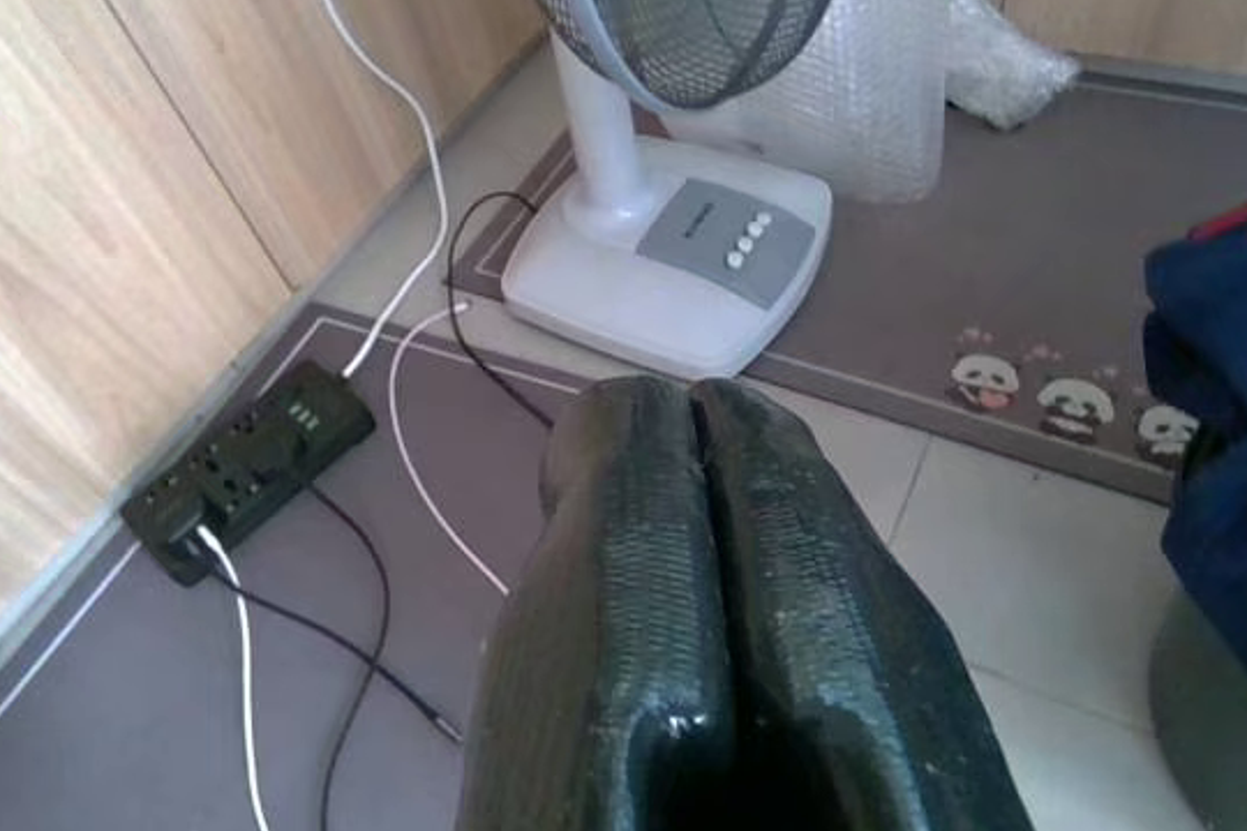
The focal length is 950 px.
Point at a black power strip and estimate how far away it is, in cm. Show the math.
Position in the image: (239, 474)
Opposite edges: (151, 550), (345, 383)
Size in pixels = √((345 - 151)² + (550 - 383)²) = 256 px
Actual size ≈ 19.5 cm
Depth = focal length × actual size / size in pixels = 950 × 19.5 / 256 = 72.4 cm
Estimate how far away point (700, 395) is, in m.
0.09
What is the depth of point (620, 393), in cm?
8.9
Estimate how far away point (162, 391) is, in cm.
78.3
